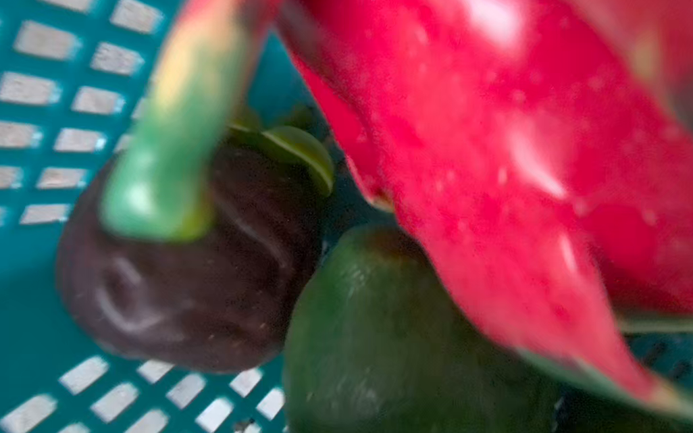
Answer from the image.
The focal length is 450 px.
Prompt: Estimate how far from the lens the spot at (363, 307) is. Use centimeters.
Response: approximately 9.4 centimeters

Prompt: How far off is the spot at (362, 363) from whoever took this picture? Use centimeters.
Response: approximately 9.2 centimeters

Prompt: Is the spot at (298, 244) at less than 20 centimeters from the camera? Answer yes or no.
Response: yes

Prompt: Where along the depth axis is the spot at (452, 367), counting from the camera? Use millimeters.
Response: approximately 89 millimeters

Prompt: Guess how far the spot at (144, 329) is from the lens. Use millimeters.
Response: approximately 114 millimeters

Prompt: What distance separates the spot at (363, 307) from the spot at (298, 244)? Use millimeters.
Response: approximately 35 millimeters

